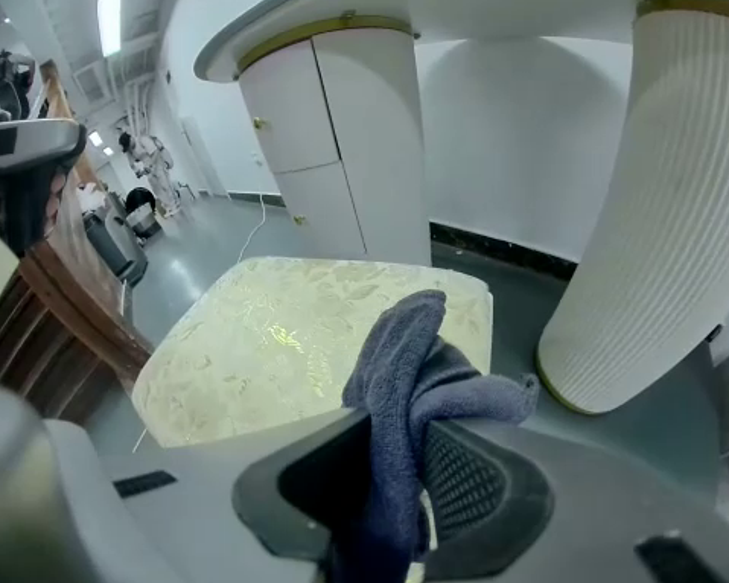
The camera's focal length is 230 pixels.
**Question:** What distance separates point (338,119) from the camera? Roughly is fine.
**Answer:** 36 cm

**Question:** Which has the larger distance to the camera, the cloth at (405,384) or the seat at (285,344)?
**Answer:** the seat

**Question:** which of point (534,335) and point (350,314) does the camera see from farther away
**Answer:** point (534,335)

**Question:** Could you figure out which of point (242,142) and point (291,405) is farther away?
**Answer:** point (242,142)

**Question:** Say the depth of point (315,399). Roughly is fine.
**Answer:** 14 cm

**Question:** Judging from the image, how far is point (534,335) from point (291,405)? Roughly is fine.
**Answer:** 69 cm

**Question:** Find the distance between point (545,407) and the camera. Roughly is fine.
**Answer:** 42 cm

